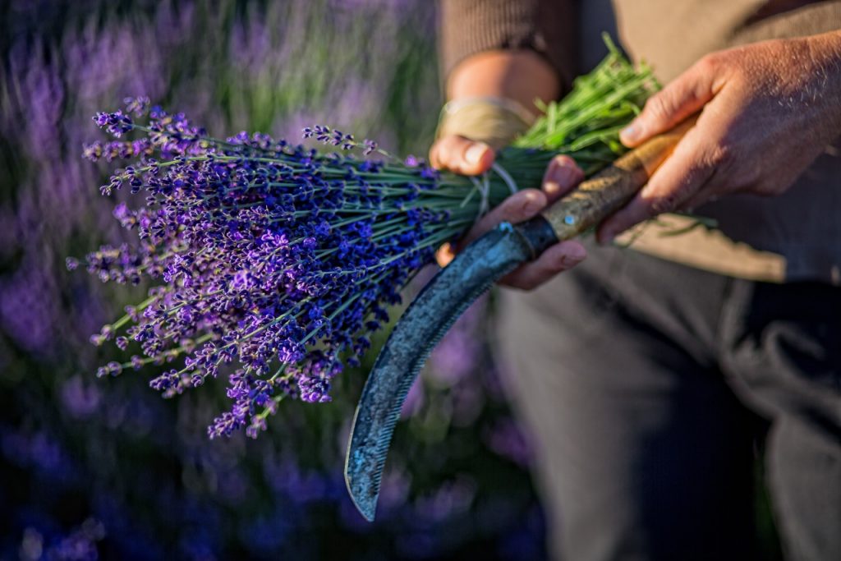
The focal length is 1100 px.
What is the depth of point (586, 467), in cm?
87.3
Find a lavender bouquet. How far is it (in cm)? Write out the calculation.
Pixel: (303, 238)
Edge pixels: (93, 339), (652, 86)
Size in the image = √((652 - 93)² + (339 - 86)²) = 614 px
Real size ≈ 36.0 cm
Distance = focal length · real size / size in the image = 1100 · 36.0 / 614 = 64.5 cm
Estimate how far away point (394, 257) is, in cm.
66.2
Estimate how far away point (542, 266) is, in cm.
70.4
